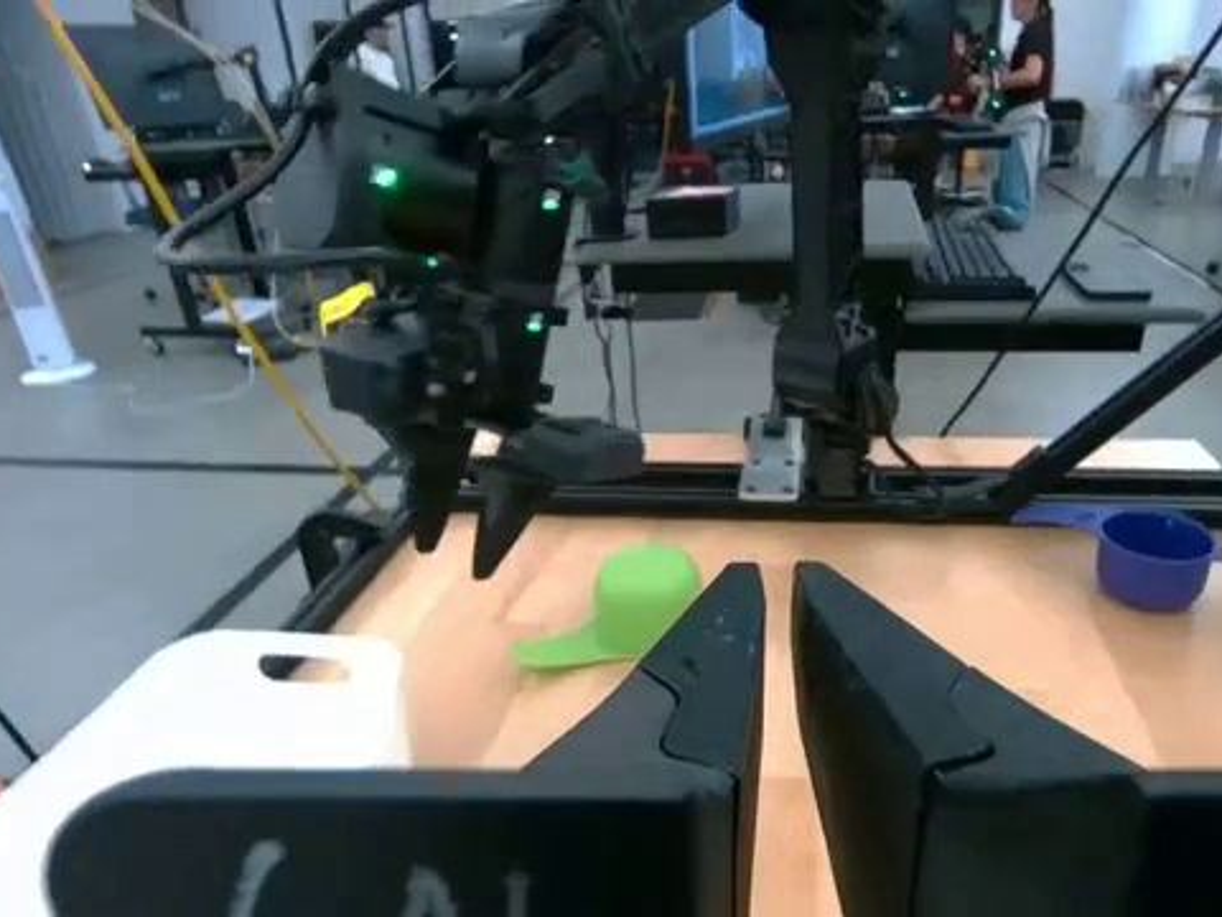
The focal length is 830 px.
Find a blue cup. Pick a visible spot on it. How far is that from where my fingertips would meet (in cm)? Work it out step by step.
Where the fingertips would meet: at (785, 610), depth ≈ 11.0 cm
Blue cup: at (1157, 546), depth ≈ 59.0 cm
Forward = object depth - fingertip depth = 59.0 - 11.0 = 48.0 cm
Right of the fingertips ≈ 31.2 cm
Down from the fingertips ≈ 3.9 cm
Straight-line distance = √(forward² + right² + down²) = √(48.0² + 31.2² + 3.9²) = 57.4 cm
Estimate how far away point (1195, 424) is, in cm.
289.7
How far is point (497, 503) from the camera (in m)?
0.408
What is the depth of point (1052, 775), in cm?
5.2
